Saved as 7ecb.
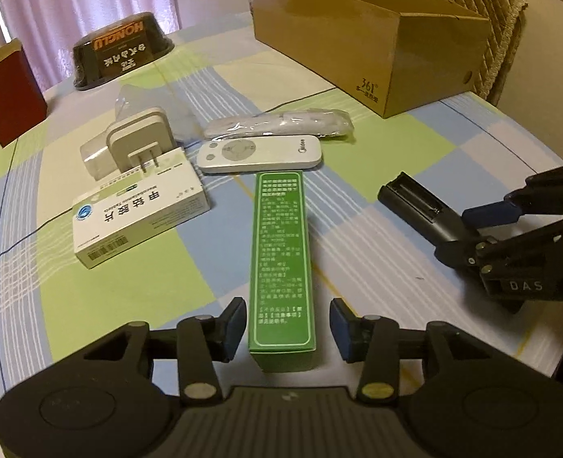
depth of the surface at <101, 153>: 269 mm
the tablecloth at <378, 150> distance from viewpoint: 283 mm
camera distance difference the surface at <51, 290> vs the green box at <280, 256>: 50 mm
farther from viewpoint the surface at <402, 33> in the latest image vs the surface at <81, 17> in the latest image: The surface at <81, 17> in the latest image
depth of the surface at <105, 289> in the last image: 204 mm
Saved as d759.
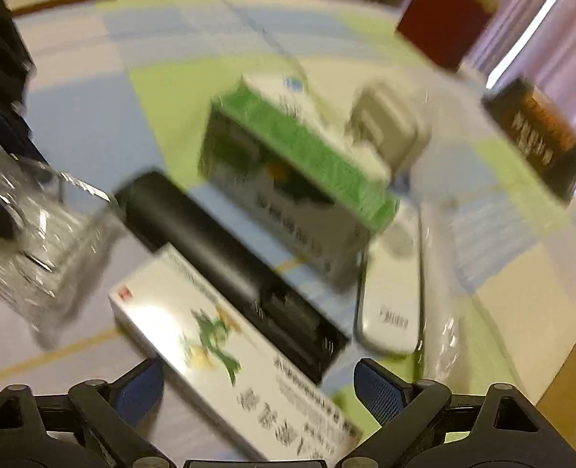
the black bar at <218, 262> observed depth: 170 mm
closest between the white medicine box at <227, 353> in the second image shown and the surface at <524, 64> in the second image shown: The white medicine box at <227, 353> in the second image shown
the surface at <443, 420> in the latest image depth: 73 mm
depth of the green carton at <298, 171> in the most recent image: 173 mm
